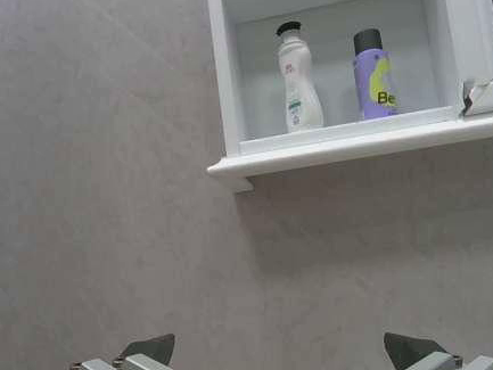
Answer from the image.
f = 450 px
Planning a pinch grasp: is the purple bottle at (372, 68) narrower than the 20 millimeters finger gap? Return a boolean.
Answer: False
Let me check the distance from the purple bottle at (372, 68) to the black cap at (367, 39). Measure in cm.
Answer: ~3.8 centimeters.
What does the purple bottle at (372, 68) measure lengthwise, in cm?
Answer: ~10.9 centimeters.
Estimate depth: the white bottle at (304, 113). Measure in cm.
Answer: ~53.9 centimeters.
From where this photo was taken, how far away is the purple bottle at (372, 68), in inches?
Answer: ~20.9 inches.
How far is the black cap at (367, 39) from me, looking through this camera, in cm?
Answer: ~53.6 centimeters.
